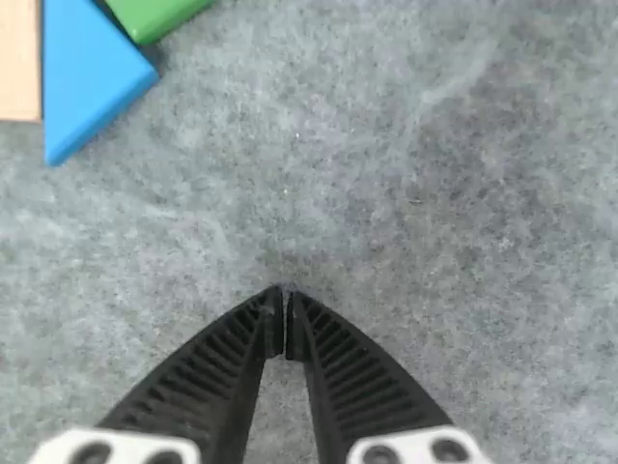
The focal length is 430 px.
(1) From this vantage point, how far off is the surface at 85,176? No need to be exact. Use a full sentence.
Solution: From the viewpoint of this photo, the surface at 85,176 is 11cm away.
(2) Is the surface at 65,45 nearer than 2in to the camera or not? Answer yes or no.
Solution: no
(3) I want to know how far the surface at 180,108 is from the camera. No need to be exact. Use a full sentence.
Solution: The surface at 180,108 lies at roughly 11cm from the camera.
